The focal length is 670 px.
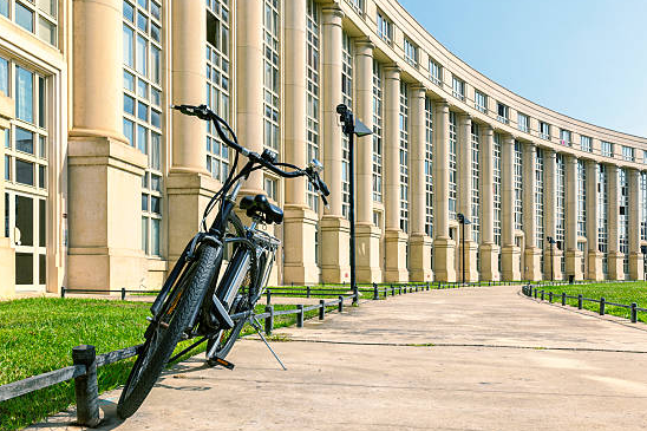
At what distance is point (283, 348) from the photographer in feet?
31.9

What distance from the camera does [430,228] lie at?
65529mm

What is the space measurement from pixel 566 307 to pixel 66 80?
19.1 meters

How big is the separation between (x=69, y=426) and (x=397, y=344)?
22.8ft

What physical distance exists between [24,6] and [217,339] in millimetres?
16918

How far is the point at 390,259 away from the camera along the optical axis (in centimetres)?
5564

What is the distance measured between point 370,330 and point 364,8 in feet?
139

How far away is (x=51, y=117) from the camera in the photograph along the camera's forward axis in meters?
20.6

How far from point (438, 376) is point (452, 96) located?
64474 mm

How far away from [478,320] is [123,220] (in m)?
11.6

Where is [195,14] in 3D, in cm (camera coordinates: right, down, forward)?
(-553, -866, 2896)

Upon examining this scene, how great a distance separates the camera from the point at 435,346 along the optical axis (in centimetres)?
1080

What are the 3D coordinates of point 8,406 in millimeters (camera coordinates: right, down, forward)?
(-2540, 1545, 5445)

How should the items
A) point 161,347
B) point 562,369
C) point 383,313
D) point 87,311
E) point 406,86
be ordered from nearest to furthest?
point 161,347
point 562,369
point 87,311
point 383,313
point 406,86

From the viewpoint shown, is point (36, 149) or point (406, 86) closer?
point (36, 149)

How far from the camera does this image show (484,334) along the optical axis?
13.1 m

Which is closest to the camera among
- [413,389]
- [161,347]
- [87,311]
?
[161,347]

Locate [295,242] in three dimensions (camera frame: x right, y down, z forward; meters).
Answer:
(-1.59, 1.56, 38.38)

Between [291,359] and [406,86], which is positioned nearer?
[291,359]

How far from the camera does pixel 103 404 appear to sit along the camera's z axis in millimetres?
5523

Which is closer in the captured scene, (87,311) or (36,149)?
(87,311)

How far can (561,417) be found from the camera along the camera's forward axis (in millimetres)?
5459

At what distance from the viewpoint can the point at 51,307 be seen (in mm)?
15023
